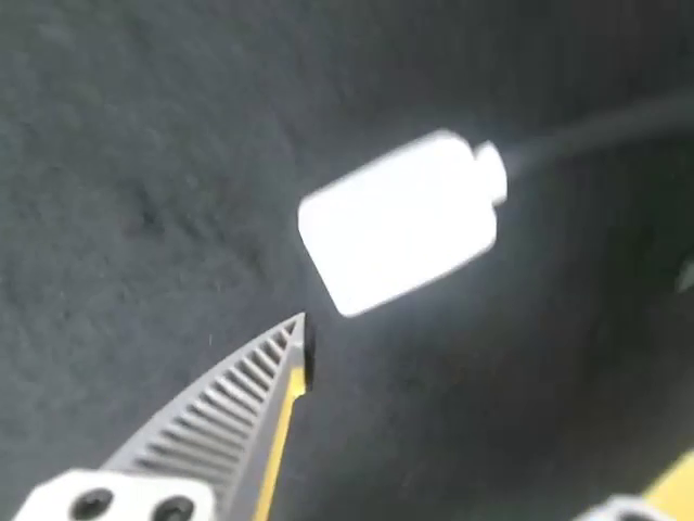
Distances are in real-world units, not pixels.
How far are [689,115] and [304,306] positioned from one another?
126 mm

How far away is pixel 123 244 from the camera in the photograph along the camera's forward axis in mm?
155

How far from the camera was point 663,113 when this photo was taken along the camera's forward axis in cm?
13.9

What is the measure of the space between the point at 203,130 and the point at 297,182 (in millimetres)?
30

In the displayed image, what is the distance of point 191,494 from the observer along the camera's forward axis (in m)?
0.072

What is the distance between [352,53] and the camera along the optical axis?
0.133m

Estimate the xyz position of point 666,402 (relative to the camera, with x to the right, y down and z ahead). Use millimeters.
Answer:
(119, 53, 177)

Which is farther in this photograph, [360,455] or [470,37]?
[360,455]

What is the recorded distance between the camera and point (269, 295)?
0.529ft

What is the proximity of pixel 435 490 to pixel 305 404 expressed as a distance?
65 mm

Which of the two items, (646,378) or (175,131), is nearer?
(175,131)

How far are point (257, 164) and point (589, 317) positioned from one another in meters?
0.119

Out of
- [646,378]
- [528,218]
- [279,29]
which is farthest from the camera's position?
[646,378]

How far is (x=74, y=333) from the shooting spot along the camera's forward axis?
0.167 m

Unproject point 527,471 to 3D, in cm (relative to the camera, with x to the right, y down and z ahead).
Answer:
(7.3, 8.3, 19.0)

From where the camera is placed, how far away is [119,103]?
0.138m

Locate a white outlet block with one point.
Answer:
(400, 223)

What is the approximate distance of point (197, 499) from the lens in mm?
71
